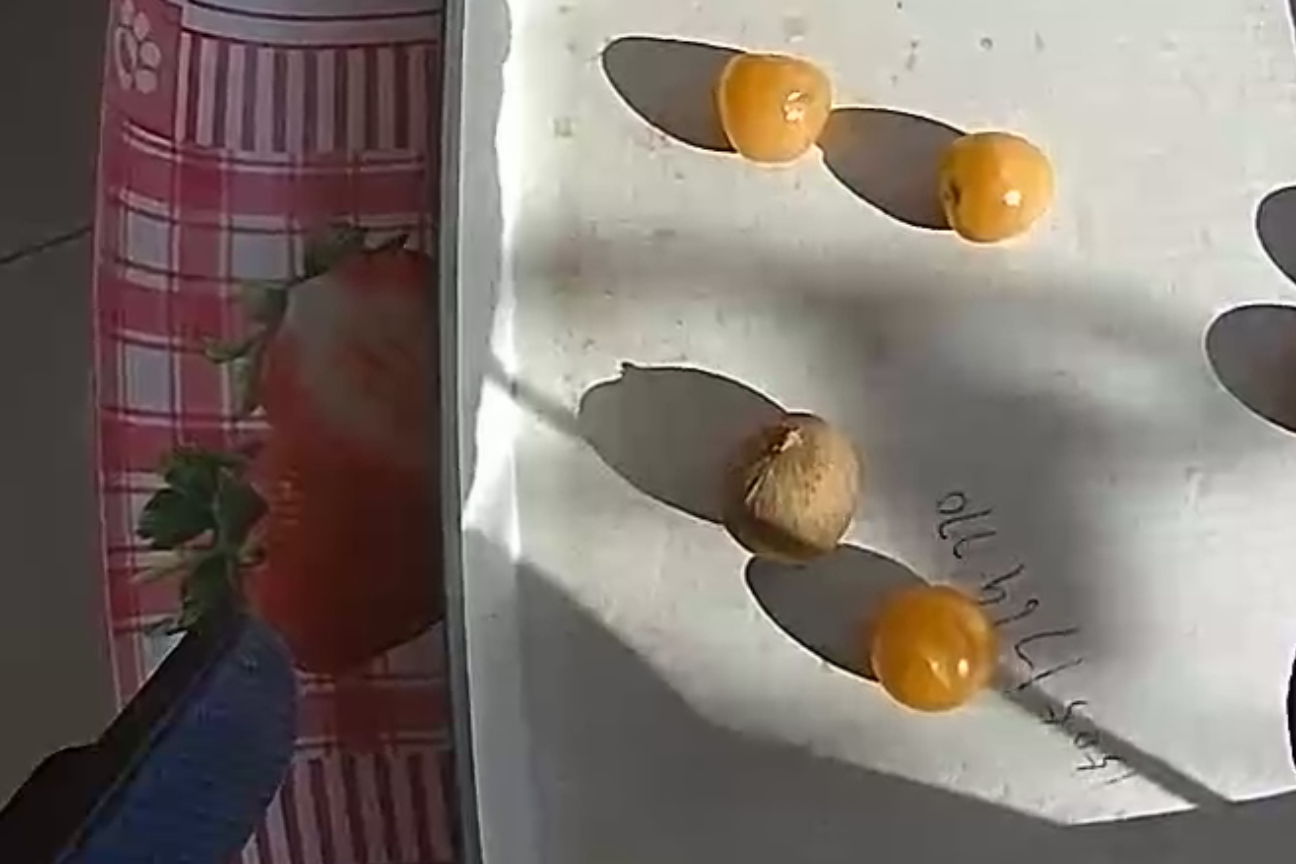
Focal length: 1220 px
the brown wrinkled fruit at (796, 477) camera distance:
20.3 centimetres
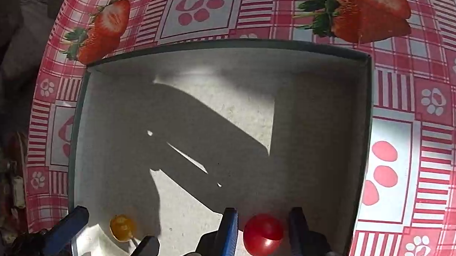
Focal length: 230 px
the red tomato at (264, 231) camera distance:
11.7 centimetres
